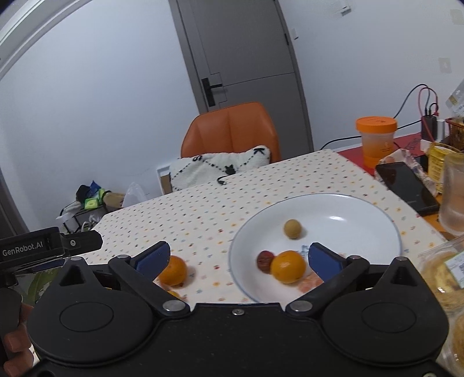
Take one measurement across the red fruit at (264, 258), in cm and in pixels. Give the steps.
Actual size ≈ 2.6 cm
Opposite edges: (261, 271), (267, 250)
Size in pixels = √((267 - 261)² + (271 - 250)²) = 22 px
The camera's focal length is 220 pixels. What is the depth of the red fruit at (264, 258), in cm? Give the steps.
Distance from the camera = focal length · actual size / size in pixels = 220 · 2.6 / 22 = 26.0 cm
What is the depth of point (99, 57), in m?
1.312
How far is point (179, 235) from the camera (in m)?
0.396
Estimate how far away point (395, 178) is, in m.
0.335
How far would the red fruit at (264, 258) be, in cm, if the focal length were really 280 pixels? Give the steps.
Distance from the camera = focal length · actual size / size in pixels = 280 · 2.6 / 22 = 33.1 cm
